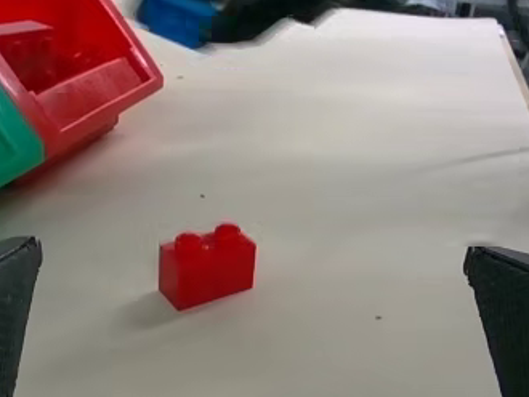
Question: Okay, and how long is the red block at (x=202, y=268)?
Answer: 3.6 cm

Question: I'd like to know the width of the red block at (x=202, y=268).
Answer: 2.5 cm

